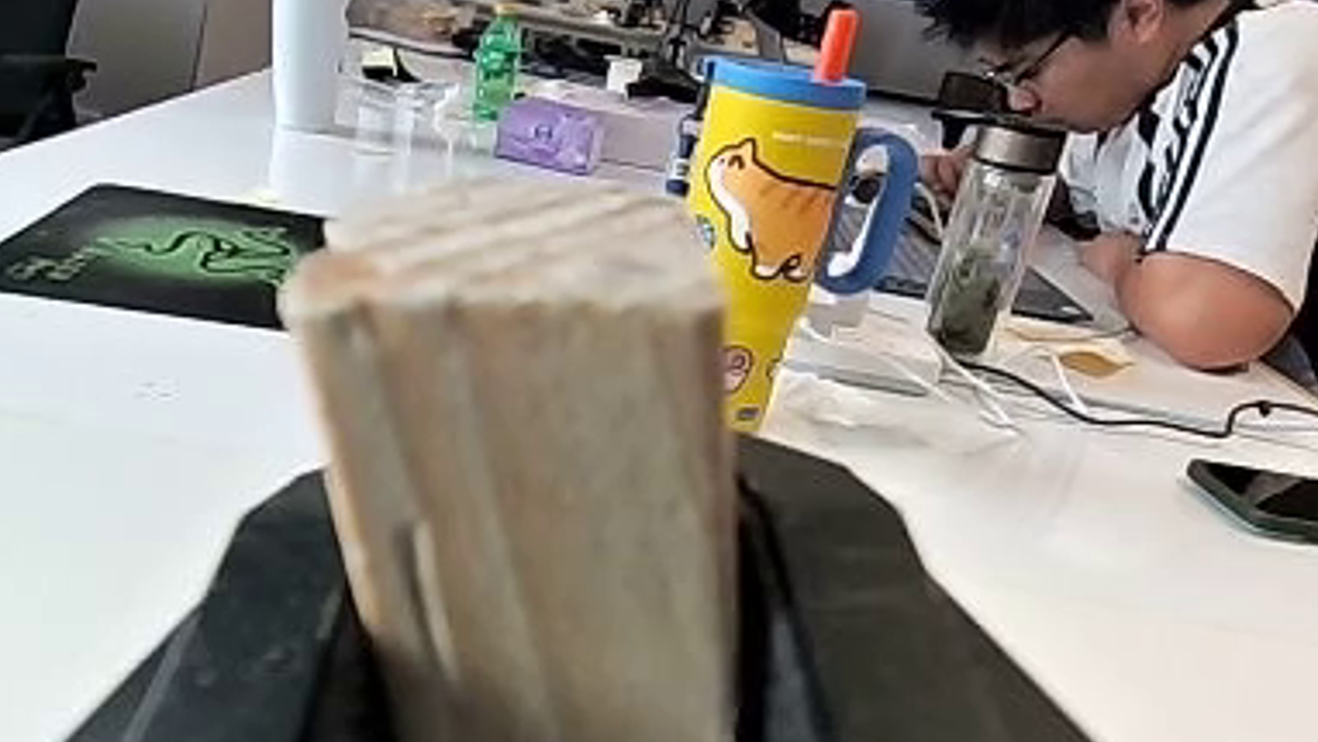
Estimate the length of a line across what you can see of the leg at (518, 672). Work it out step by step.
True span ≈ 2.3 cm
Edge pixels: (387, 686), (734, 651)
Span in the image = sqrt((734 - 387)^2 + (686 - 651)^2) = 349 px
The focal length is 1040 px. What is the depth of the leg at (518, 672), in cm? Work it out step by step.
Depth = focal length * true span / span in the image = 1040 * 2.3 / 349 = 6.9 cm
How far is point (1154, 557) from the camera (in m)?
0.540
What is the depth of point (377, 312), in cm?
6.0
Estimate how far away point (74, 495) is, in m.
0.441
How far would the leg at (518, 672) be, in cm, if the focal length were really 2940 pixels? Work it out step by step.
Depth = focal length * true span / span in the image = 2940 * 2.3 / 349 = 19.4 cm
